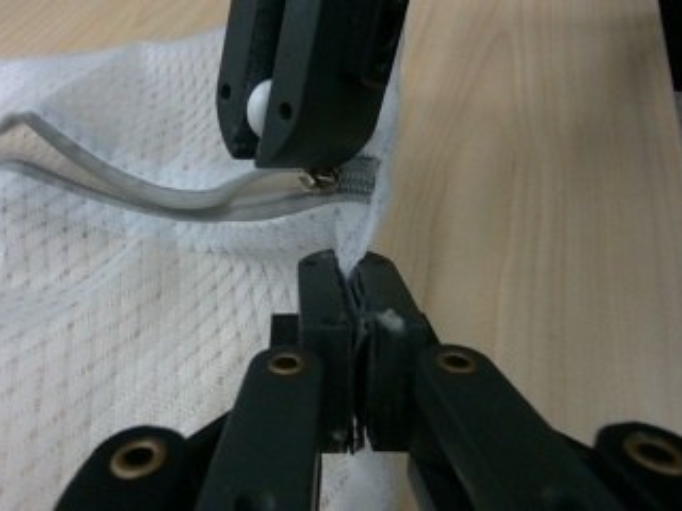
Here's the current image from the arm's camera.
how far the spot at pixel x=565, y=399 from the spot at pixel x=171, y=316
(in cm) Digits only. 10.1
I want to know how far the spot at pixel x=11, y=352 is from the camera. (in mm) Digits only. 111
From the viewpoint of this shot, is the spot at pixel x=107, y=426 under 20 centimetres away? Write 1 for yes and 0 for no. 1
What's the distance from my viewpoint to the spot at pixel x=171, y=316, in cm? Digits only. 11.9
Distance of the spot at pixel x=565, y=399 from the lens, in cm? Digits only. 11.6
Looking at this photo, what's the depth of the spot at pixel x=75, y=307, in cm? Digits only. 12.1
